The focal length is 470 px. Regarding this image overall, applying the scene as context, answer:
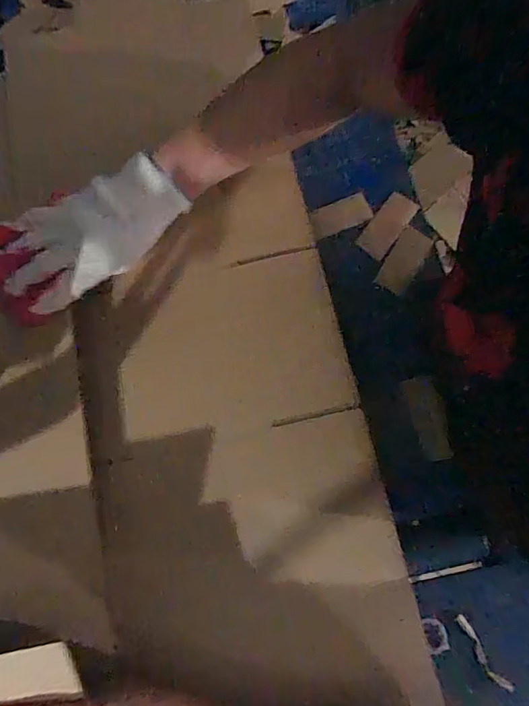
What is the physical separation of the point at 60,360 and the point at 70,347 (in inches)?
0.52

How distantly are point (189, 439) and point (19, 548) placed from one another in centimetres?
15.0

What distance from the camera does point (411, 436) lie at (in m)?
0.462

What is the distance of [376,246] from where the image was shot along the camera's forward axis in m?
0.503

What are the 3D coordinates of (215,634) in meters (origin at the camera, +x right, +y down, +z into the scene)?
(-0.036, 0.206, 0.340)

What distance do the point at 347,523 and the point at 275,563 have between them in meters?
0.066

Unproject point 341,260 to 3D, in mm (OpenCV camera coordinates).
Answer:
(82, -99, 498)

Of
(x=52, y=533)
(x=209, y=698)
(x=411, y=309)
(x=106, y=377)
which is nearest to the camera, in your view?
(x=209, y=698)

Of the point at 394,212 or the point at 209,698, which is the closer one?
the point at 209,698

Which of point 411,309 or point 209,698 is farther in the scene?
point 411,309

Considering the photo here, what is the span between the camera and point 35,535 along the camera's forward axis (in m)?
0.356

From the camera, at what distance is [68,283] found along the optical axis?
382 mm

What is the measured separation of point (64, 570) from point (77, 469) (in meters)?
0.073

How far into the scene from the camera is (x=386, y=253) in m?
0.501

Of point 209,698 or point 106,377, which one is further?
point 106,377

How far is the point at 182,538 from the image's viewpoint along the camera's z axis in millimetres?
368

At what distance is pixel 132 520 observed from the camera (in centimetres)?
36.7

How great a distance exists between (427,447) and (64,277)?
1.200 feet

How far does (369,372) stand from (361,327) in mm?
49

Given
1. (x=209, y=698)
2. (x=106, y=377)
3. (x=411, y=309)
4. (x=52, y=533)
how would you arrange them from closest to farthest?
(x=209, y=698), (x=52, y=533), (x=106, y=377), (x=411, y=309)

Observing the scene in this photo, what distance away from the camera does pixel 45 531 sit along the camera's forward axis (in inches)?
14.04

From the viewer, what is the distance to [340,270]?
496 millimetres

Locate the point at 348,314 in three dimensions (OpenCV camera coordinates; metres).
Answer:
(0.088, -0.040, 0.490)
